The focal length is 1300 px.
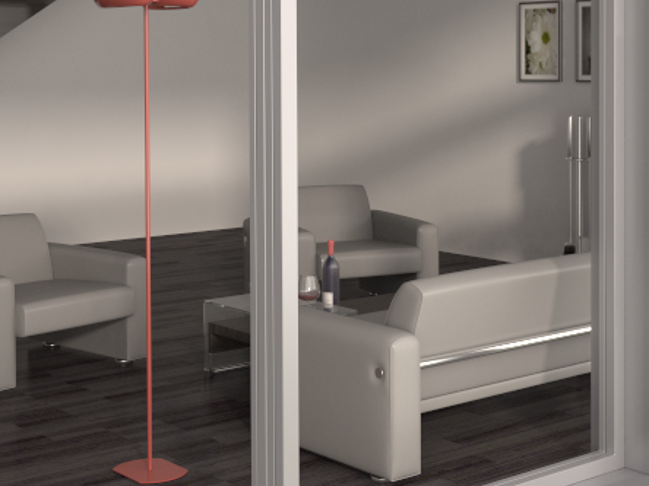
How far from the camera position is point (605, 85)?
15.1 feet

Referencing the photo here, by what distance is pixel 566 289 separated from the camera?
17.0 ft

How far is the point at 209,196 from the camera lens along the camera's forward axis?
11542mm

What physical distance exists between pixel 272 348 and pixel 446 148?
6.54 m

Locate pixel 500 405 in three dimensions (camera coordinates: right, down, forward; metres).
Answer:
(0.77, 0.70, 5.75)

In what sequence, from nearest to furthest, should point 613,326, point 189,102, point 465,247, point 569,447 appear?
point 613,326 → point 569,447 → point 465,247 → point 189,102

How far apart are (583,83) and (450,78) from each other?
133 centimetres

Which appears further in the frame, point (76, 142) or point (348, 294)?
point (76, 142)

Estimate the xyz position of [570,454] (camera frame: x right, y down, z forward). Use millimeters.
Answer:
(938, 800, 5035)

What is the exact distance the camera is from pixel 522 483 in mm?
4469

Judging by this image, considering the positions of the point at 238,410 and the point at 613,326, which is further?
the point at 238,410

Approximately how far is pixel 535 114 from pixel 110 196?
147 inches

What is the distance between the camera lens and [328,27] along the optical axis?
11.1m

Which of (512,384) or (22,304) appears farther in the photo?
(22,304)

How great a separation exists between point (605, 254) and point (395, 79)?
19.5ft

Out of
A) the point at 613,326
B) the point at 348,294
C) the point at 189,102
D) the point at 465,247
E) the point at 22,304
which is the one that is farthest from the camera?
the point at 189,102

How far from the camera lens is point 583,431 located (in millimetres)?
5337

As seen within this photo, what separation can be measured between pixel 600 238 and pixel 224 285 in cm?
442

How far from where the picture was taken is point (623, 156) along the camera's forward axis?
4.64 metres

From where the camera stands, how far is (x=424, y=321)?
15.4 feet

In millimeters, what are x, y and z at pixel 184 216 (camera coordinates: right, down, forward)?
(-1219, -235, 11402)

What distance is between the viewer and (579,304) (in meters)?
5.26

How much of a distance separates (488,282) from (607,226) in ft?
1.60
